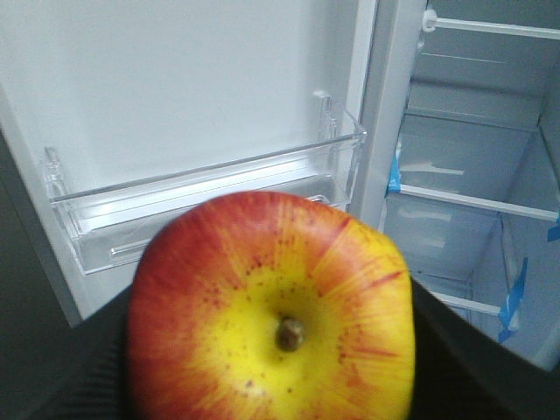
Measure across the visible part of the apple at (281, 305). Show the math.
Actual size ~ 5.8 cm
Endpoints: (129, 305), (411, 305)
Size in the image = 411 - 129 = 282 px
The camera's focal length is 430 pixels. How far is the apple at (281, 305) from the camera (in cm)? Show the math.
Distance from the camera = focal length * actual size / size in the image = 430 * 5.8 / 282 = 8.8 cm
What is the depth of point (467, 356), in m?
0.077
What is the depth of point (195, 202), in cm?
43.7
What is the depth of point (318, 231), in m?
0.091
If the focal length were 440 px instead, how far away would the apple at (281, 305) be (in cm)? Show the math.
Distance from the camera = focal length * actual size / size in the image = 440 * 5.8 / 282 = 9.0 cm
